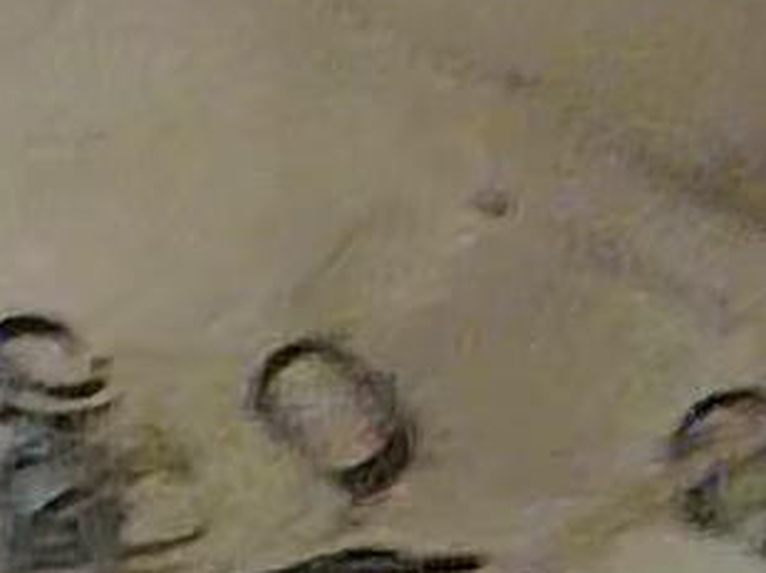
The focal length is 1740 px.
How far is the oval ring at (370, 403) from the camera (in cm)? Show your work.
Edges: (266, 354), (409, 467)
True size ≈ 8.2 cm
Size in pixels = √((409 − 266)² + (467 − 354)²) = 182 px
Distance = focal length × true size ÷ size in pixels = 1740 × 8.2 ÷ 182 = 78.4 cm
